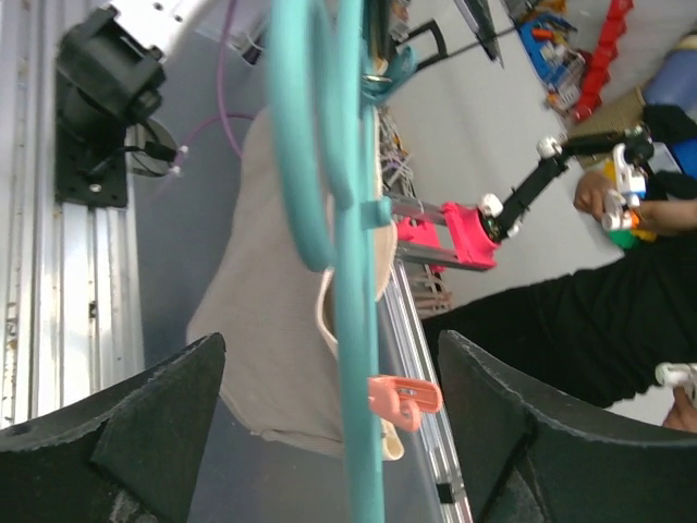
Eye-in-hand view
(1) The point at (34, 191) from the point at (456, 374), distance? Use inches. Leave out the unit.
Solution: 19.0
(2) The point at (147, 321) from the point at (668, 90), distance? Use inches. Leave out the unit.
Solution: 87.6
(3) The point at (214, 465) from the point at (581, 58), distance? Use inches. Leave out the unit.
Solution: 98.3
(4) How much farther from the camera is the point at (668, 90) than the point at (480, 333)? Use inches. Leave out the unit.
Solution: 27.7
